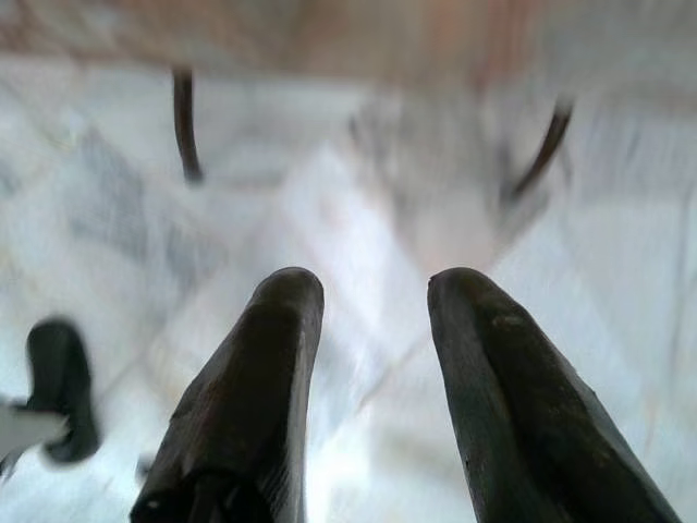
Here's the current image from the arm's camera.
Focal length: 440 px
Q: Does the gap between the lens and the point at <326, 488> exceed 130cm?
A: No
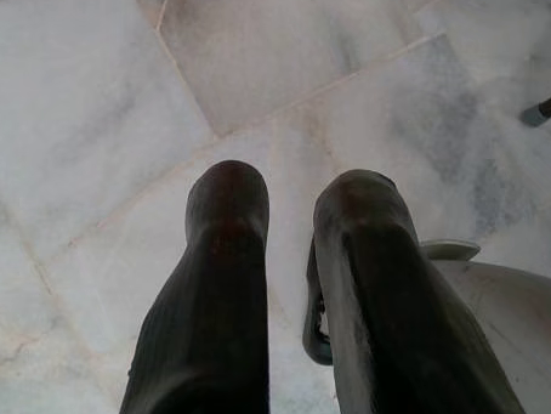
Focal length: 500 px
Q: Does the gap between the lens and the point at <267, 10> exceed 200cm?
A: No
